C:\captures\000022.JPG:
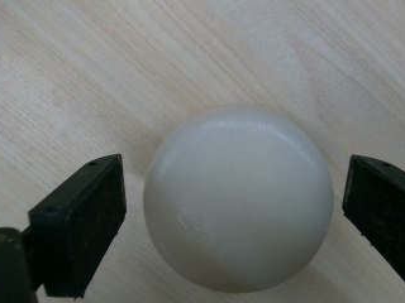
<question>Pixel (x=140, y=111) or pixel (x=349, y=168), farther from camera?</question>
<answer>Pixel (x=140, y=111)</answer>
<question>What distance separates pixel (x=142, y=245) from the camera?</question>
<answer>~13.2 cm</answer>
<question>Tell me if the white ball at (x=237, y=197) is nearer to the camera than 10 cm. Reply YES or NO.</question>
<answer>YES</answer>
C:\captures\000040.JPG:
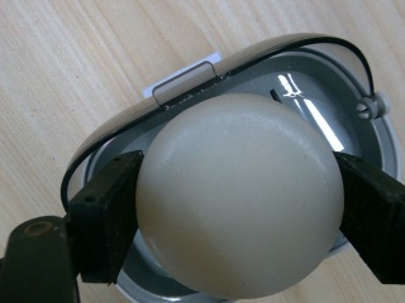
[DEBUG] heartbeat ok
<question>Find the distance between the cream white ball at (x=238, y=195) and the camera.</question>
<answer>~7.6 cm</answer>
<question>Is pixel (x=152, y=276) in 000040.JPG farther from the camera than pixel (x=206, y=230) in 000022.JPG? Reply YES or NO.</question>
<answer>YES</answer>
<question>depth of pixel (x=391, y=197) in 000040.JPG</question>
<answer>~6.6 cm</answer>
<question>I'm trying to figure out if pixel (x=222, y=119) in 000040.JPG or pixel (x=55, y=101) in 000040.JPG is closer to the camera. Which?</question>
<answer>Pixel (x=222, y=119) in 000040.JPG</answer>
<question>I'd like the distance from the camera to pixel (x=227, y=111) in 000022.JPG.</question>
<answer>~8.2 cm</answer>
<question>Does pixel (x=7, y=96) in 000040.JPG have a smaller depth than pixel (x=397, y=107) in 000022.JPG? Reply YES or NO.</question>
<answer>NO</answer>
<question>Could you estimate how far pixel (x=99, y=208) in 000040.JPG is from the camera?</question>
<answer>~6.5 cm</answer>
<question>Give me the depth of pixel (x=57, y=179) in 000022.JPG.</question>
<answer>~12.8 cm</answer>
